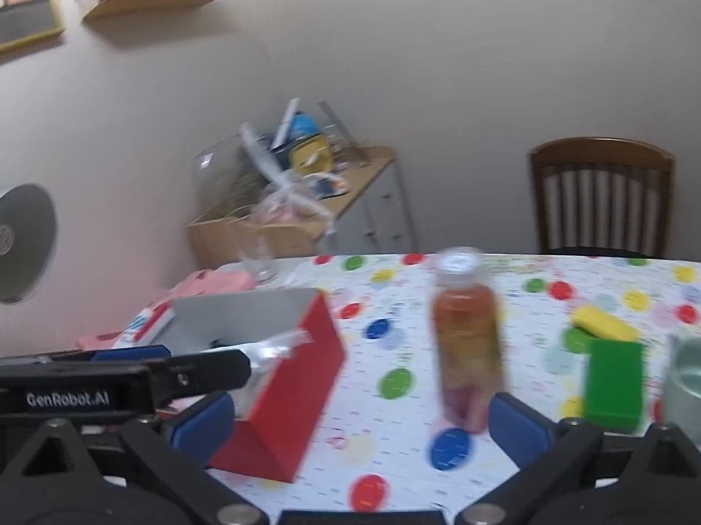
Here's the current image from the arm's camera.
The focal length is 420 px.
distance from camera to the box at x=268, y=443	37.3 centimeters.
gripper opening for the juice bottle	5.6 centimeters.
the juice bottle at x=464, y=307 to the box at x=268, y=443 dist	22.0 centimeters.
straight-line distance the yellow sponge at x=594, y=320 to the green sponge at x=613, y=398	14.3 centimeters.
